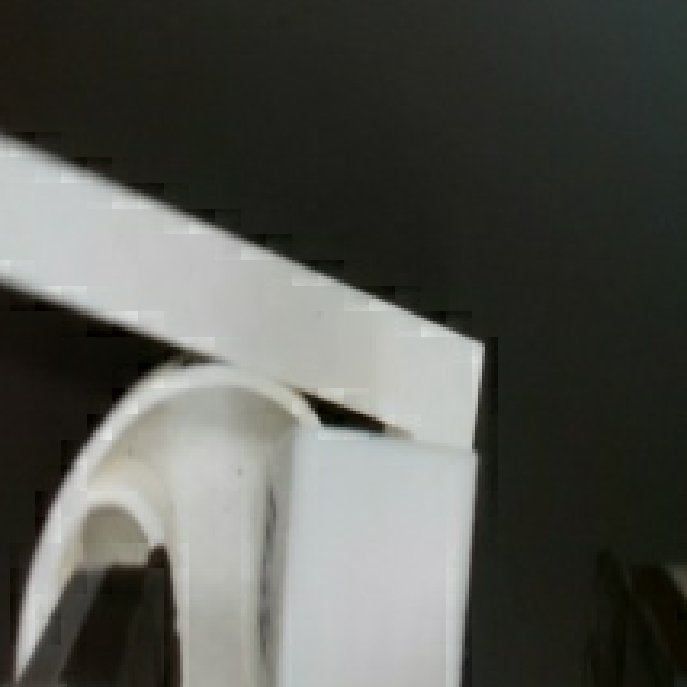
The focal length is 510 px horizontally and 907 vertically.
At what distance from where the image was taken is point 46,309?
0.537 feet

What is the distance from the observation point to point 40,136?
161 mm

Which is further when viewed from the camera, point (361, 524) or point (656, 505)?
point (656, 505)

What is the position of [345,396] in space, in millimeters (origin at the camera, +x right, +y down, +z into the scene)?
(1, 9, 156)

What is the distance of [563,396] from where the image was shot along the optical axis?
205 mm

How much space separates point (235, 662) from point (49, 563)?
6.3 centimetres

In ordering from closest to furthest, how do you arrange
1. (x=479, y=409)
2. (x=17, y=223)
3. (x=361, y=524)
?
(x=361, y=524) < (x=17, y=223) < (x=479, y=409)

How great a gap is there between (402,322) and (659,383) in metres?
0.128

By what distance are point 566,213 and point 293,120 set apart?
110 millimetres

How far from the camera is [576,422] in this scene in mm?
207

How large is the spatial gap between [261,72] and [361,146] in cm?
3.8

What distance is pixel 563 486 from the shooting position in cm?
20.7

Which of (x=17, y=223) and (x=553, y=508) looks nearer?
(x=17, y=223)

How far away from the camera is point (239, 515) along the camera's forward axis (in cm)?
17.3

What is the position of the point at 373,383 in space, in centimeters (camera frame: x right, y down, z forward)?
(1.0, 0.7, 15.8)

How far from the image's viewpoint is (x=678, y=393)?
0.216 metres

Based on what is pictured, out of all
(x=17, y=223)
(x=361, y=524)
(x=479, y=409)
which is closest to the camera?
(x=361, y=524)

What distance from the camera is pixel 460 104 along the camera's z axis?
18.9cm

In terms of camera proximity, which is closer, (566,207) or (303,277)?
(303,277)

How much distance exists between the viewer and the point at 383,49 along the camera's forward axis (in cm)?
18.2

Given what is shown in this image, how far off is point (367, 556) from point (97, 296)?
88 mm

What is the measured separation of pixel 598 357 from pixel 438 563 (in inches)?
5.42

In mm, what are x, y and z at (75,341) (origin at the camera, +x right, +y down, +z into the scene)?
(-87, 0, 166)
